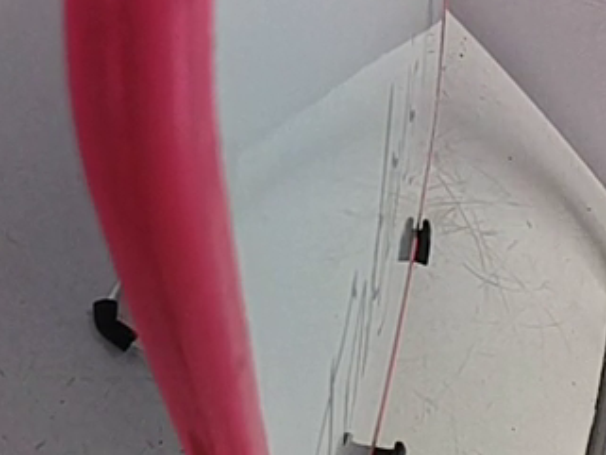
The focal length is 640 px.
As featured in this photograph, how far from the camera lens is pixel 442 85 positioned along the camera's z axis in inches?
23.68

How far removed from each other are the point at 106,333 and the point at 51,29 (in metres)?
0.193

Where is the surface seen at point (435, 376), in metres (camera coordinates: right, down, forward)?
(0.083, 0.094, 0.393)

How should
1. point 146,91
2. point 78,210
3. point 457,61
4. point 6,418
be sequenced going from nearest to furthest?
point 146,91 < point 6,418 < point 78,210 < point 457,61

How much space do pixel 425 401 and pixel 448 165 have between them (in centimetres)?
22.5

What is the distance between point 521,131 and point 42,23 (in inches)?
19.77

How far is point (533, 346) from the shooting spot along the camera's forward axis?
47.3 cm

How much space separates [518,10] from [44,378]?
0.675 m

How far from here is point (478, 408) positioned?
1.313ft

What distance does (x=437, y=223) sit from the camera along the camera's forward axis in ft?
1.560

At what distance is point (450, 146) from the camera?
547mm

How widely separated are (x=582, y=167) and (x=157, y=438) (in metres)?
0.620

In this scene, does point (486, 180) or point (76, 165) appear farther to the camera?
point (486, 180)

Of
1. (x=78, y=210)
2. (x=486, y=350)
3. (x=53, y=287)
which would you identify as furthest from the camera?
(x=486, y=350)

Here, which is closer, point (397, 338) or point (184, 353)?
point (184, 353)

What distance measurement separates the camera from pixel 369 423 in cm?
33.7

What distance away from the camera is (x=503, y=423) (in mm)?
407

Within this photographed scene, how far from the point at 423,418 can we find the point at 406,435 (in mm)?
19

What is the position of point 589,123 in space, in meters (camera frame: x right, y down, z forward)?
(0.359, -0.126, 0.742)

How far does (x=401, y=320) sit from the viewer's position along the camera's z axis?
0.400 meters

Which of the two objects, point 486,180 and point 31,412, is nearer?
point 31,412

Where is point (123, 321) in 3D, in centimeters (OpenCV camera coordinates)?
(-8.3, 4.4, 28.9)

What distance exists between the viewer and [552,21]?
0.703 m
